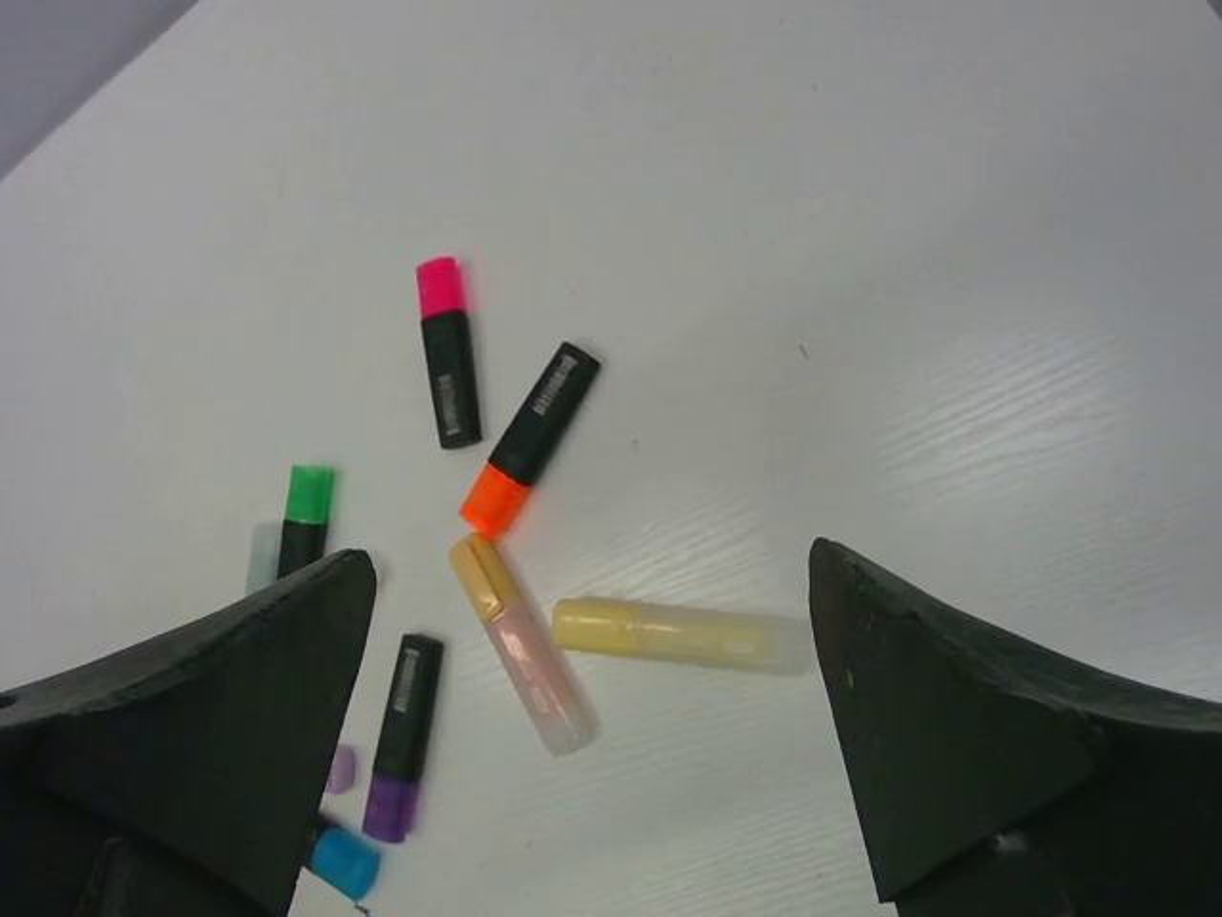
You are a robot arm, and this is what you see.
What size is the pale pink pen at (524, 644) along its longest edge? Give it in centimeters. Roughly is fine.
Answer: 12 centimeters
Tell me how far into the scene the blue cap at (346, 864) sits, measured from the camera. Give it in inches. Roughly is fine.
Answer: 16 inches
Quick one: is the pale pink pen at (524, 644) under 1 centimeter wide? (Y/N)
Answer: N
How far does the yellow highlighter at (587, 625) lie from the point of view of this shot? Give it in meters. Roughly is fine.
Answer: 0.35 meters
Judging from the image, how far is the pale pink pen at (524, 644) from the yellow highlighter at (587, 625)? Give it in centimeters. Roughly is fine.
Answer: 4 centimeters
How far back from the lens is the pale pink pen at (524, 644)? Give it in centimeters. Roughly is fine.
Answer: 37 centimeters
